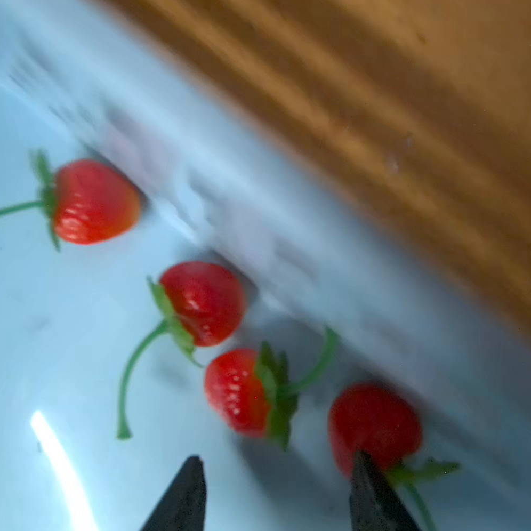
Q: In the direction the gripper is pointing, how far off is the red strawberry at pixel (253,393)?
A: 0.6 in from the fingertips.
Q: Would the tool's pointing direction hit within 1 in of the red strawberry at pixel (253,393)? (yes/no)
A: Yes.
